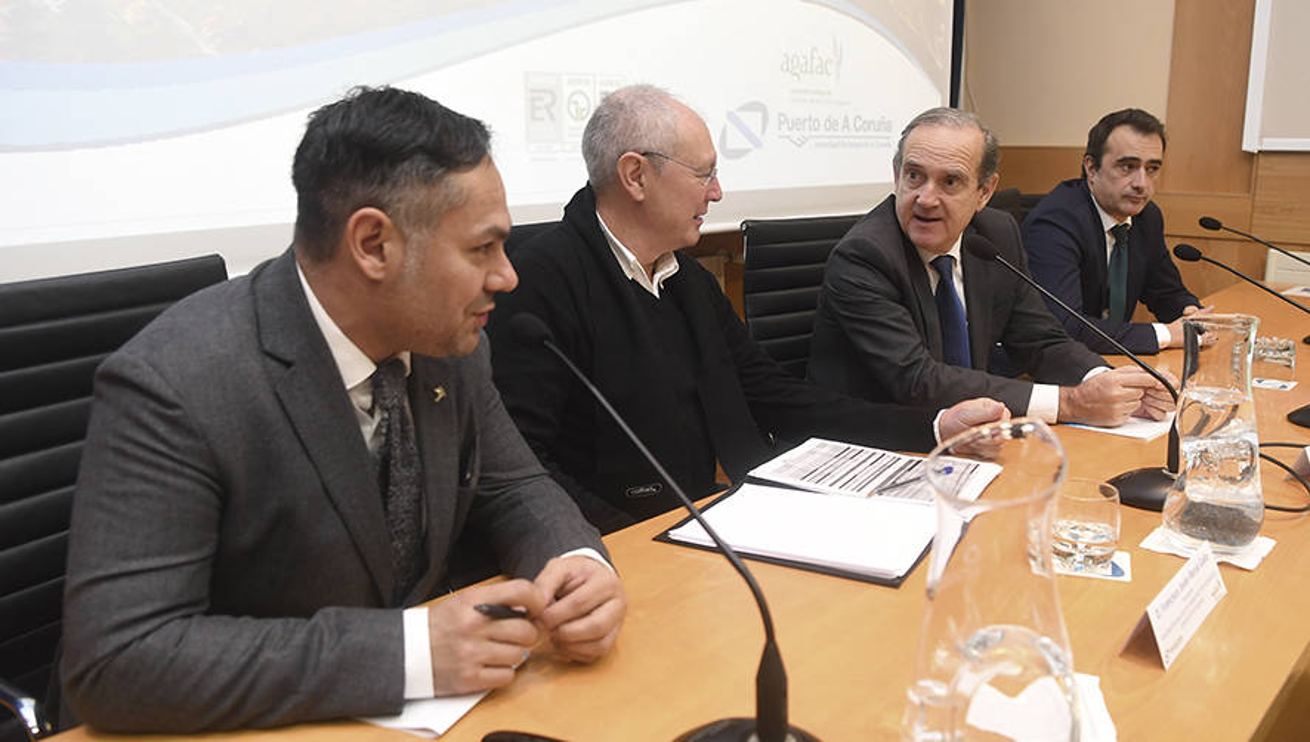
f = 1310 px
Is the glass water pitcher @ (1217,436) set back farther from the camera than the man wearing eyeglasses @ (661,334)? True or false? False
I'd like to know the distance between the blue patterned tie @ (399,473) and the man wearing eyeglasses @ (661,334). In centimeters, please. 92
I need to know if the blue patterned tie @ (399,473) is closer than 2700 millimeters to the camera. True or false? True
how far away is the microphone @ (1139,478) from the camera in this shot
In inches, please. 73
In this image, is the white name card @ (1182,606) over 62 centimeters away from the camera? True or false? True
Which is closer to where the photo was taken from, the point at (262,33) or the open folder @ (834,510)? open folder @ (834,510)
